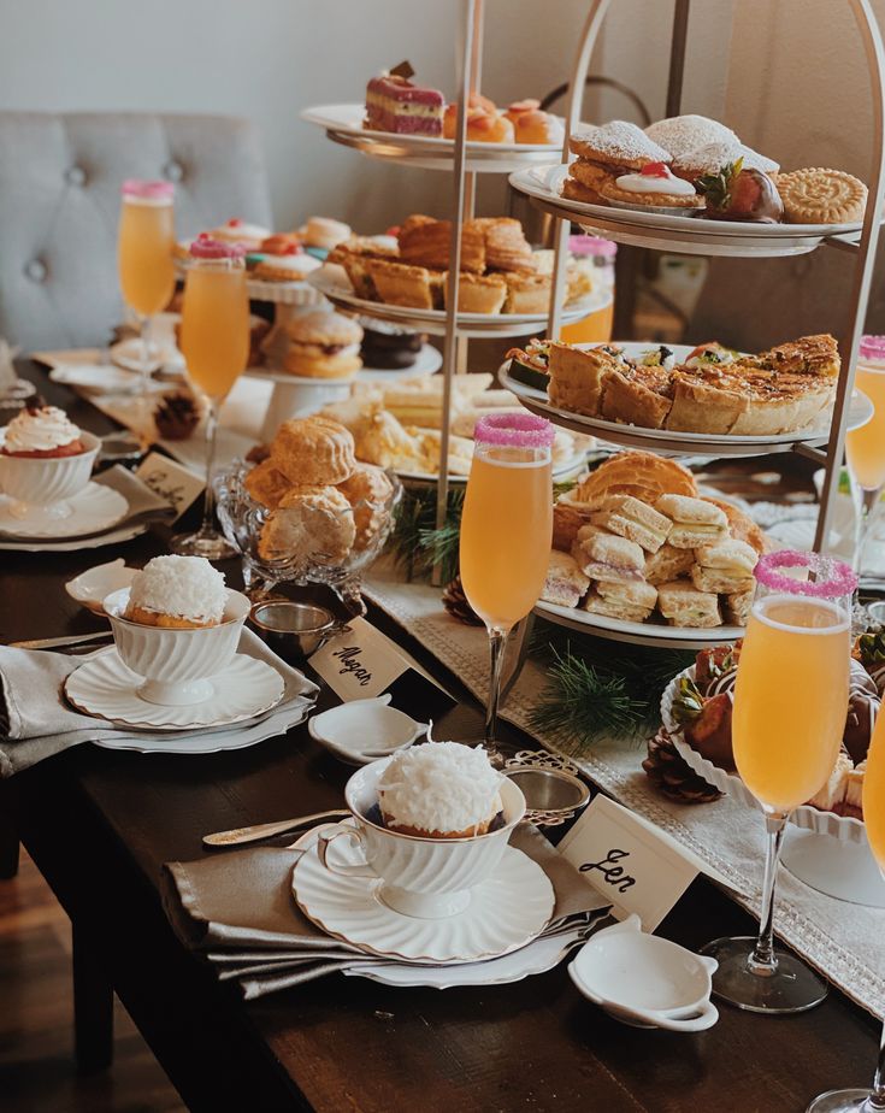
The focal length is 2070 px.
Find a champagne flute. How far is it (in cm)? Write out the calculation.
Position in the image: (785, 745)
Opposite edges: (760, 1012), (807, 553)
Apparent span = √((807 − 760)² + (1012 − 553)²) = 461 px
Real span ≈ 22.7 cm
Distance = focal length × real span / apparent span = 2070 × 22.7 / 461 = 101.9 cm
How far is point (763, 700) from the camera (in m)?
1.02
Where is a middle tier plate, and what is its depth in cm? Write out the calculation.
Position in the image: (679, 439)
Opposite edges: (502, 384), (863, 424)
Apparent span = √((863 − 502)² + (424 − 384)²) = 363 px
Real span ≈ 22.4 cm
Distance = focal length × real span / apparent span = 2070 × 22.4 / 363 = 127.7 cm
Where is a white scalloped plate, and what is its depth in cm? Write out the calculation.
Position in the image: (423, 938)
Opposite edges: (300, 907), (550, 914)
Apparent span = √((550 − 300)² + (914 − 907)²) = 250 px
Real span ≈ 12.8 cm
Distance = focal length × real span / apparent span = 2070 × 12.8 / 250 = 106.0 cm
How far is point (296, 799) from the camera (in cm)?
119.9
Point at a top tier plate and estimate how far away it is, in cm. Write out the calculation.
Position in the image: (671, 225)
Opposite edges: (512, 184), (859, 230)
Apparent span = √((859 − 512)² + (230 − 184)²) = 350 px
Real span ≈ 21.1 cm
Distance = focal length × real span / apparent span = 2070 × 21.1 / 350 = 124.8 cm
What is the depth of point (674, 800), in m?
1.24
